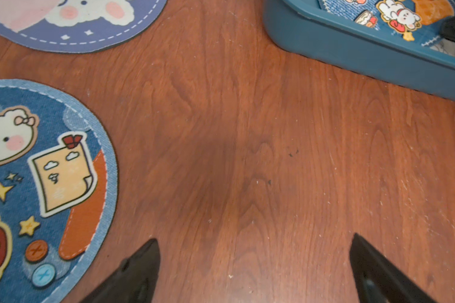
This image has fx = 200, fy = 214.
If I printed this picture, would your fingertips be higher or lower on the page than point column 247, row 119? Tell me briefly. The fingertips are lower in the picture.
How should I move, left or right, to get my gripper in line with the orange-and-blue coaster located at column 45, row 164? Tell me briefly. From what I can see, left.
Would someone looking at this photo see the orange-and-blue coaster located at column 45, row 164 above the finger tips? Yes.
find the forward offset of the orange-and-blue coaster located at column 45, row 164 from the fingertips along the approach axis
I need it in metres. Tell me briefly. Roughly 0.067 meters.
